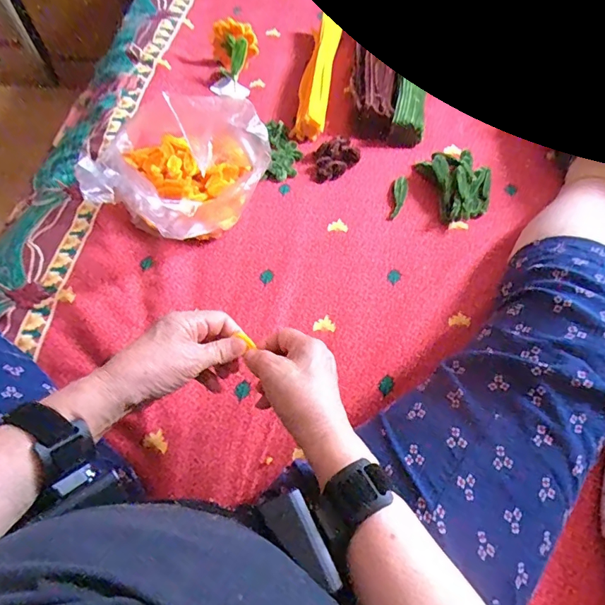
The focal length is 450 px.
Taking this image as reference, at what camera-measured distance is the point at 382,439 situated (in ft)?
1.26

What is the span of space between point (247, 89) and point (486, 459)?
0.67 metres

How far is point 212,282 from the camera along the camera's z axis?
0.58m

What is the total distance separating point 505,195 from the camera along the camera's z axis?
2.066 feet

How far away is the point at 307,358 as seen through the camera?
362 mm

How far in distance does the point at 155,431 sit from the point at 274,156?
412 millimetres

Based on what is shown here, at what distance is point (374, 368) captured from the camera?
0.50 m

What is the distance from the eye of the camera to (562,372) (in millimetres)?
353

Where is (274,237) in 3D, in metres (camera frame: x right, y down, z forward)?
(-0.037, -0.087, 0.607)

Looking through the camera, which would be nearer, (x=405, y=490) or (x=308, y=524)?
(x=308, y=524)

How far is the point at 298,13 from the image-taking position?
0.88 metres

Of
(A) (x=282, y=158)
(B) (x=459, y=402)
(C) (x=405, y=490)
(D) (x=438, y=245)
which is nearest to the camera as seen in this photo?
(C) (x=405, y=490)

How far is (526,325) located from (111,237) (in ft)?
1.68

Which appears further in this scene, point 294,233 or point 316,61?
point 316,61

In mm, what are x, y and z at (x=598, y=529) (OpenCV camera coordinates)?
(277, 212, 406)

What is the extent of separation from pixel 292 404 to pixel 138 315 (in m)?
0.29

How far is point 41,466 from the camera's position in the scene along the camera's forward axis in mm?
304

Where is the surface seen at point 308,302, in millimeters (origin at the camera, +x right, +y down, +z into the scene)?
(8, 0, 558)

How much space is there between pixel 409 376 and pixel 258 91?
1.786 feet

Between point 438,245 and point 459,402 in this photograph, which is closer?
point 459,402

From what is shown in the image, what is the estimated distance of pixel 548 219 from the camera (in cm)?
54.4

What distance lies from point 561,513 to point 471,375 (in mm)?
123

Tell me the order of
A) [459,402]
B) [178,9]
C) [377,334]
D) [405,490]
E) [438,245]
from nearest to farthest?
[405,490], [459,402], [377,334], [438,245], [178,9]
